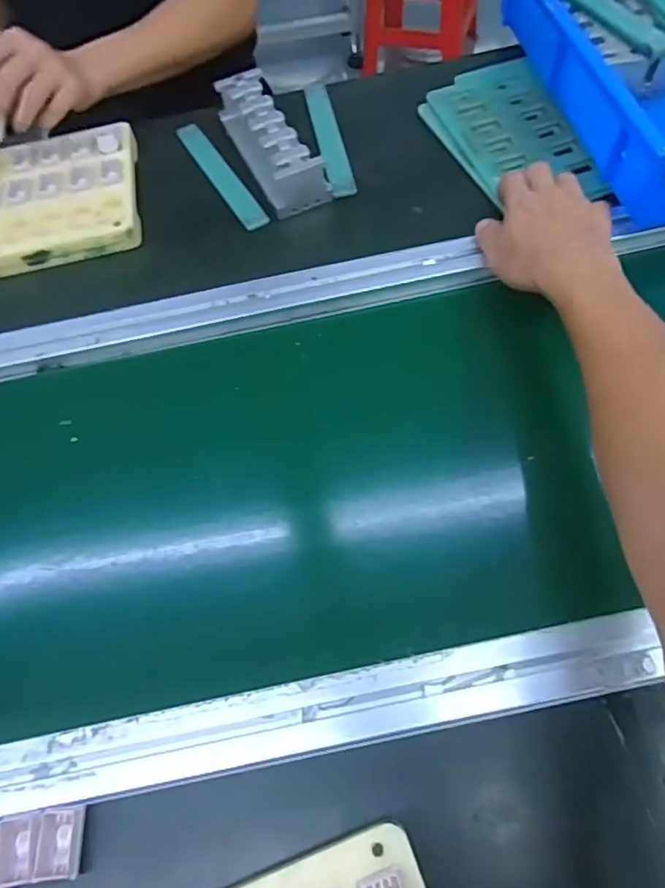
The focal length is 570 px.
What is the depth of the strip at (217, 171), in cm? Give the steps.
Edge pixels: (184, 126), (261, 228)
True span: about 13.6 cm
Apparent span = sqrt((261 - 184)^2 + (228 - 126)^2) = 128 px
Depth = focal length * true span / apparent span = 570 * 13.6 / 128 = 60.6 cm
